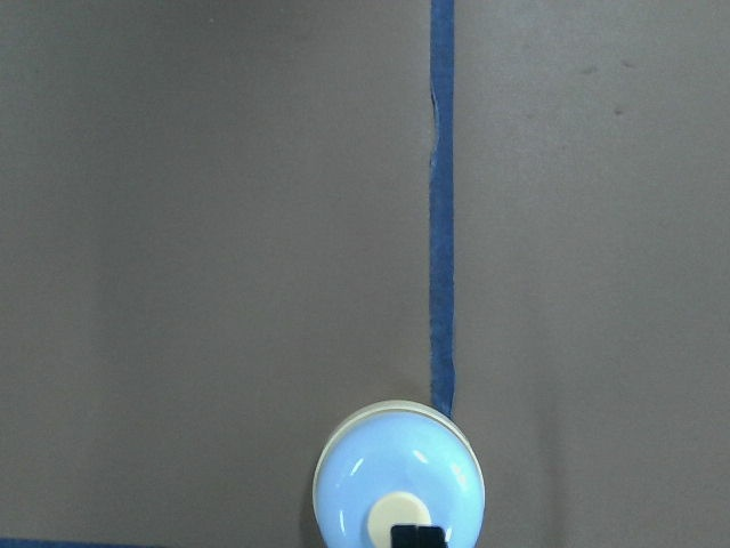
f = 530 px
The depth at the bell near x=399, y=485 is 17.3 cm.
Pixel x=76, y=461 lies at a distance from the bell near x=399, y=485 of about 13.5 cm.
The photo places pixel x=469, y=254 at a depth of 21.7 cm.
